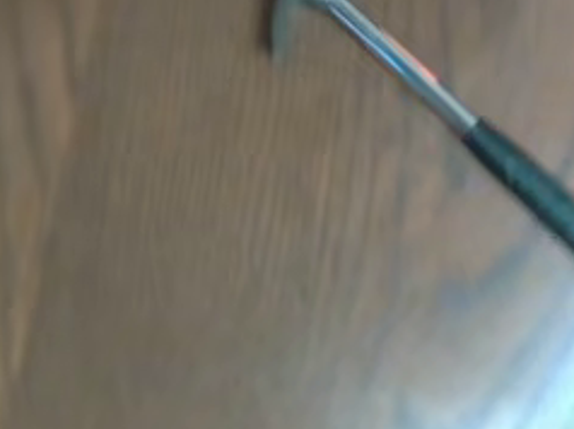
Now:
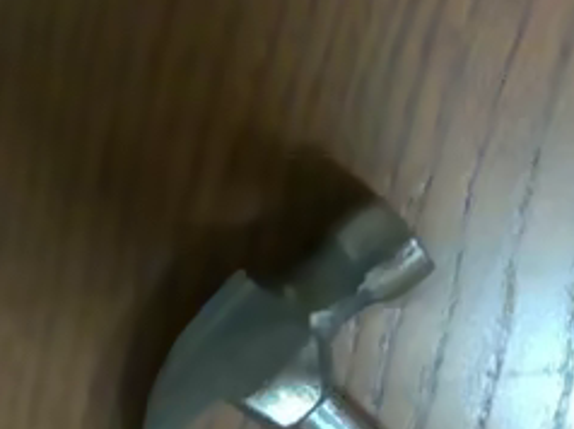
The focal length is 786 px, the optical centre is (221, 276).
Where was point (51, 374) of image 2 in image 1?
[236, 15]
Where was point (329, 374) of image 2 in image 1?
out of view
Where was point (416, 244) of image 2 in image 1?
out of view
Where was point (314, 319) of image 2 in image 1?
out of view
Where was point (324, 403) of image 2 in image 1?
out of view
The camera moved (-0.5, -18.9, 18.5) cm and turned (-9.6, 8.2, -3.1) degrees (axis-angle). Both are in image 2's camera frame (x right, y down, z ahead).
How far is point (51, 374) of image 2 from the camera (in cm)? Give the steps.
In image 1: (236, 15)
Lens distortion: small
Without the rotation = (236, 15) rotated by (9.6, -8.2, 3.1) degrees = (139, -146)
Disparity in y = -146 - 374 = -520 px
Pixels from centre = -146 - 276 = -422 px
Depth = (focal length * move down - pixels from centre * move ahead) / disparity = (786 * (-18.9) - (-422) * 18.5) / (-520) = (-14855.4 - (-7807)) / (-520) = -7048.4 / (-520) = 13.6 cm
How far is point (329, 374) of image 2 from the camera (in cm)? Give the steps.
In image 1: out of view, so can't triangulate
Depth by eye: about 12.6 cm
